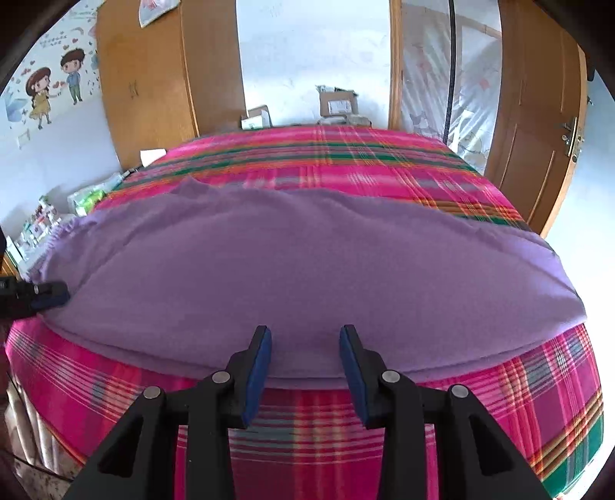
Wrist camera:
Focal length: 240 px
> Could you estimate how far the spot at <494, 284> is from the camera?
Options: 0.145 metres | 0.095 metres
0.145 metres
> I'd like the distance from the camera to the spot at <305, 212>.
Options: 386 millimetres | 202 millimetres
202 millimetres
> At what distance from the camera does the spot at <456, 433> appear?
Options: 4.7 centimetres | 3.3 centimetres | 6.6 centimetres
4.7 centimetres
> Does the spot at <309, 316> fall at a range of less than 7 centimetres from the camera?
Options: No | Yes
No
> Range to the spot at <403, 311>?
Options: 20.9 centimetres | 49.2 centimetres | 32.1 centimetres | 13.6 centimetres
13.6 centimetres
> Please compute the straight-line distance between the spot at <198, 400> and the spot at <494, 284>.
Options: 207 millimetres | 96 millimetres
207 millimetres
